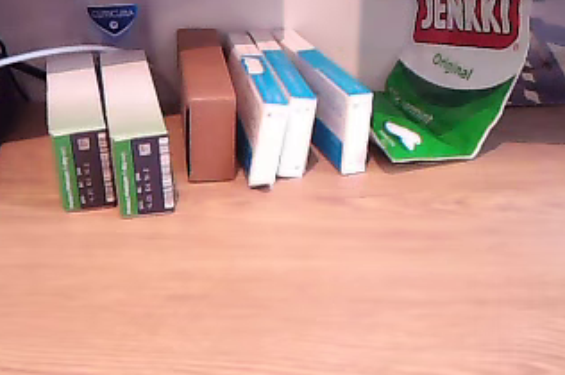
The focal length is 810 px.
1. I'm about to grab one of the small boxes. How wide is it in mm? Leave out the unit.
31
2. what is distance of the small boxes to the camera
Give it in mm. Leave out the unit.
481
